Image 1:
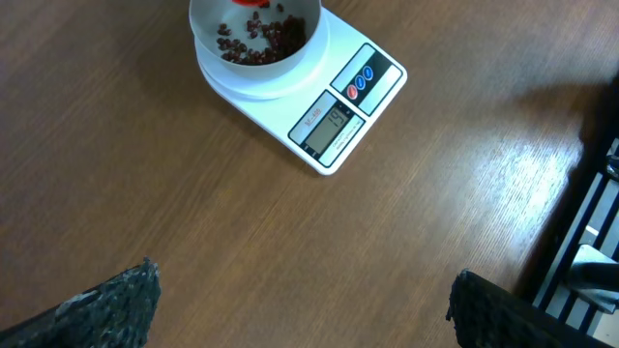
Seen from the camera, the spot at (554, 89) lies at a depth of 36.7 centimeters.
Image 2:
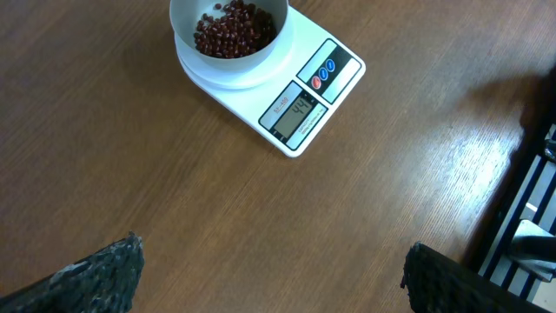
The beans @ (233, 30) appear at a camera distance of 32.2 centimeters.
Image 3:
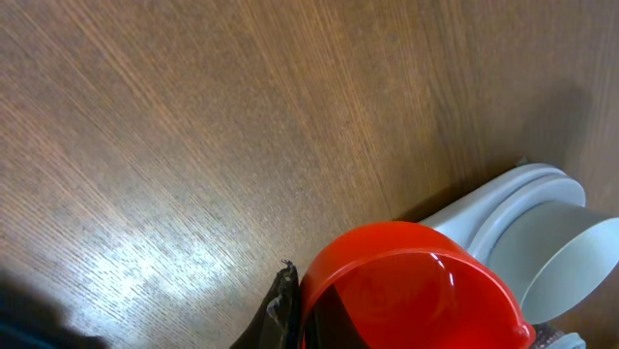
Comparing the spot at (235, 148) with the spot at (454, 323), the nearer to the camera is the spot at (454, 323).
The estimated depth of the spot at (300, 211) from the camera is 24.2 centimeters.
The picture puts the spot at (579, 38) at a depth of 26.3 centimeters.
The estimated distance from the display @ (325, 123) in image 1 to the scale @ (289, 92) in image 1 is 4.9 centimeters.
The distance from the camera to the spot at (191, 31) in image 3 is 16.3 centimeters.
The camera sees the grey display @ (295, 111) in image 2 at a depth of 33.2 centimeters.
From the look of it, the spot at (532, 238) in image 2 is 29.6 centimeters from the camera.
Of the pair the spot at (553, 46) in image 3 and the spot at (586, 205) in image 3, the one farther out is the spot at (586, 205) in image 3.
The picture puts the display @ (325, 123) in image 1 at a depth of 33.2 centimeters.
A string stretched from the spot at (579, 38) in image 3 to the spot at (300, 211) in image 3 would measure 27.6 centimeters.
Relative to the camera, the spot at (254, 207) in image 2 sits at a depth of 32.6 centimeters.
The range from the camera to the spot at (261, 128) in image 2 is 32.4 centimeters.
